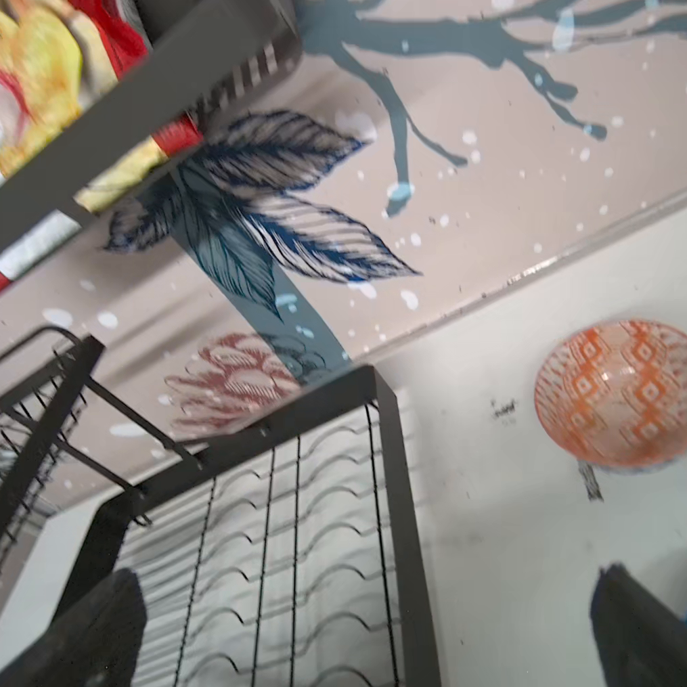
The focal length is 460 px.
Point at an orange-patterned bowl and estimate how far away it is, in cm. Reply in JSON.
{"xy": [625, 391], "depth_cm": 36.8}
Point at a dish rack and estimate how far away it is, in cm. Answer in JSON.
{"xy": [260, 541], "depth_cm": 46.1}
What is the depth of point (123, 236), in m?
0.529
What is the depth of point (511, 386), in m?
0.446
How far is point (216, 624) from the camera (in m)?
0.426
